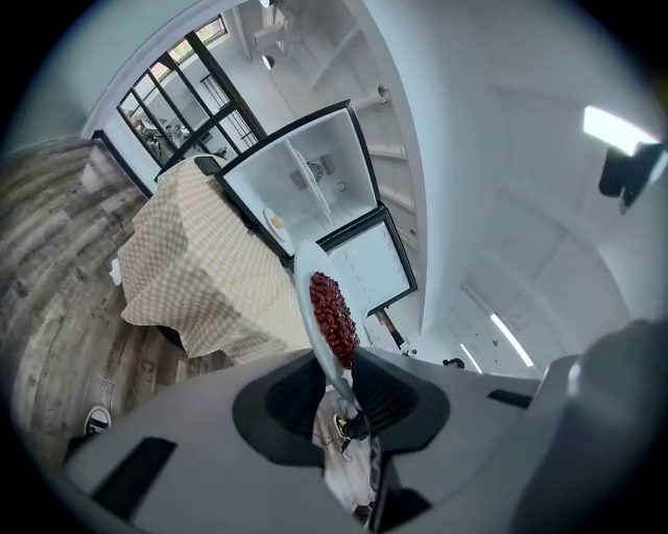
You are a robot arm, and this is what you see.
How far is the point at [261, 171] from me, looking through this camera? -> Roughly 54.9 centimetres
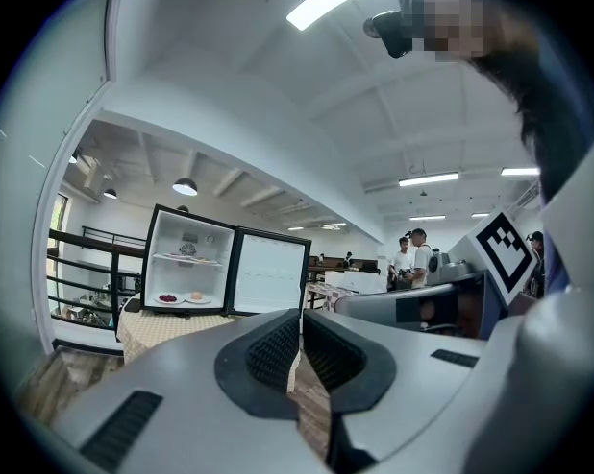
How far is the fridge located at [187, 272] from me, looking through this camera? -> Roughly 72.0 centimetres
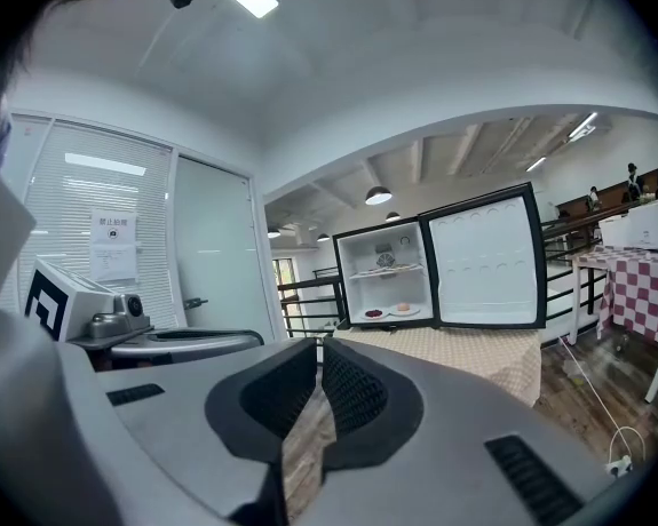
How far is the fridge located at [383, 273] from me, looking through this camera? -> Roughly 79.1 centimetres
